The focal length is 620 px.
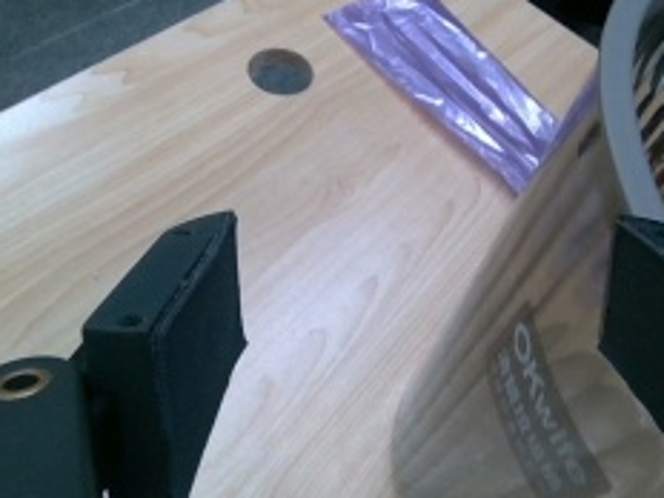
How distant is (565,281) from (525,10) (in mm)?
487

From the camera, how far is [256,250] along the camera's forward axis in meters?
0.386

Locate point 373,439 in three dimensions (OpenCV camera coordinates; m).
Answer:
(0.023, 0.102, 0.338)

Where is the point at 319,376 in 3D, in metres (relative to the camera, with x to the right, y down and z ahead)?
(-0.007, 0.071, 0.352)

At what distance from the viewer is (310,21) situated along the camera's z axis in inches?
19.73

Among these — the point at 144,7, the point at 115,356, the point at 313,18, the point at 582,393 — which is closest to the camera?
the point at 115,356

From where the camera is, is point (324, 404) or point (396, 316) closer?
point (324, 404)

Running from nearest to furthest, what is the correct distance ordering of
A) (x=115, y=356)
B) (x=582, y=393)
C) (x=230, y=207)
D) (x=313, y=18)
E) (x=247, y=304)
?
(x=115, y=356) → (x=582, y=393) → (x=247, y=304) → (x=230, y=207) → (x=313, y=18)

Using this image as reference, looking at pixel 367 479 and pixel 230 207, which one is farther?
pixel 230 207

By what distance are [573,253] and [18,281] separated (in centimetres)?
31.5

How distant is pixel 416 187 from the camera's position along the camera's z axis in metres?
0.430

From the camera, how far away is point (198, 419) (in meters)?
0.084

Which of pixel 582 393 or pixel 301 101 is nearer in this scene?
pixel 582 393

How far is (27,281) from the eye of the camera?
35.6 cm

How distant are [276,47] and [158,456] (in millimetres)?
445

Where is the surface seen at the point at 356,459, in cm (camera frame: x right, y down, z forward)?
(1.3, 11.1, 33.2)

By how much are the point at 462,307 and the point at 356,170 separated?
20.9 centimetres

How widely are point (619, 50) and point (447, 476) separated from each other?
0.577ft

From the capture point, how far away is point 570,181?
14.0 centimetres

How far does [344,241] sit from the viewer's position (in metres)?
0.399

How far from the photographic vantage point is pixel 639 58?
0.188 m

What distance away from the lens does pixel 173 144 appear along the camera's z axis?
1.373ft

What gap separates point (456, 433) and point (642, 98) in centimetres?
13.7
